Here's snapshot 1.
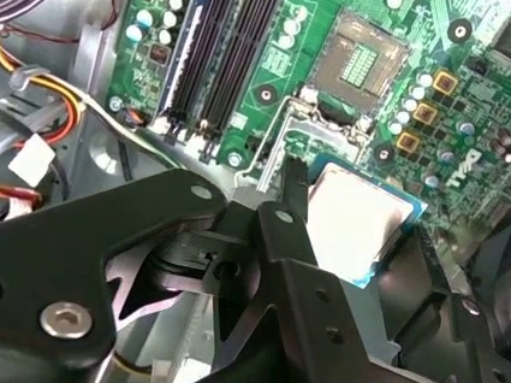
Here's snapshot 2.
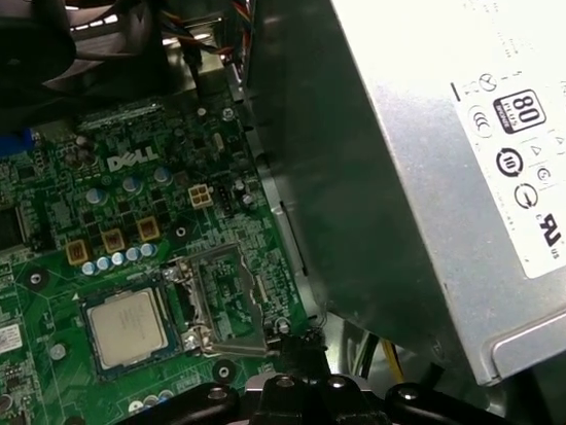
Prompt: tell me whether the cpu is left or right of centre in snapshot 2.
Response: left

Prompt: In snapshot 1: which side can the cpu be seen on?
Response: right

